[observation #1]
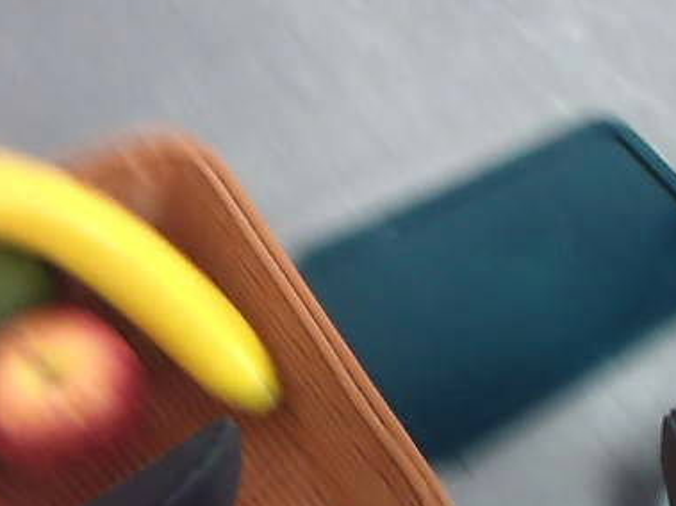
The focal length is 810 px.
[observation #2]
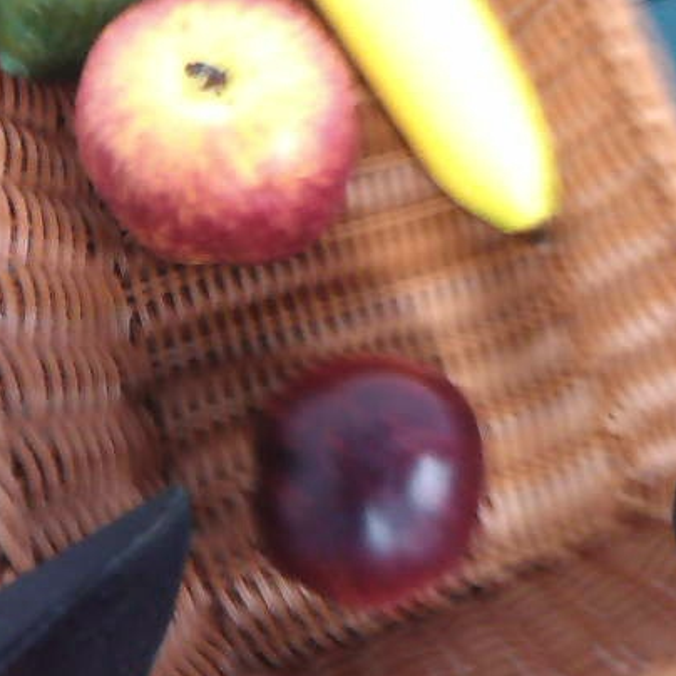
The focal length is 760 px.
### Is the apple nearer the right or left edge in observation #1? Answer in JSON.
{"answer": "left"}

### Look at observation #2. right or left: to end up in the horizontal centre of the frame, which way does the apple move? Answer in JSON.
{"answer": "right"}

